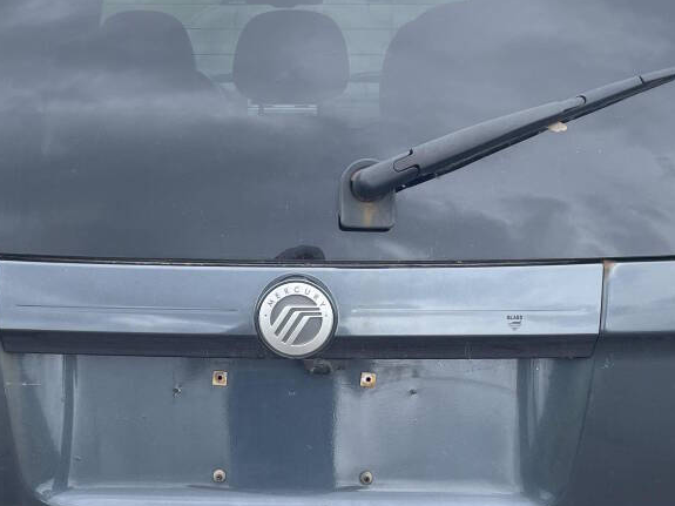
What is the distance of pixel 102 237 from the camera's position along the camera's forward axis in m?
1.78

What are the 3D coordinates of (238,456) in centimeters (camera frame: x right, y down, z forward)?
(-16, 32, 183)

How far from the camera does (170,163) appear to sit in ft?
6.03

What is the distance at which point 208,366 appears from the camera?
70.7 inches

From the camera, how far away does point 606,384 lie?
5.99 ft

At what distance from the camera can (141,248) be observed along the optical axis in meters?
1.78

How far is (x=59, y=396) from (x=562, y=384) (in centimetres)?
79

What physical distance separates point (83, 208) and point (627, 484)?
97cm

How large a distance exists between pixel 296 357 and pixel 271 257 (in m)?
0.16

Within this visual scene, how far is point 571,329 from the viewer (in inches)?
70.5

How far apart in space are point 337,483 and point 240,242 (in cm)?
42

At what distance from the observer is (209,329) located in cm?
175

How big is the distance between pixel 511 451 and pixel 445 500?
131 mm

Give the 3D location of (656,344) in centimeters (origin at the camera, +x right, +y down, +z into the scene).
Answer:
(49, 14, 182)

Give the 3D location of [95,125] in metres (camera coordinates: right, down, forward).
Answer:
(-0.39, -0.20, 1.86)

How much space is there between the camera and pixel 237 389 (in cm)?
180

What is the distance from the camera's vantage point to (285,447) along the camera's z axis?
1.83m

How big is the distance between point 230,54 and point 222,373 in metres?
0.58
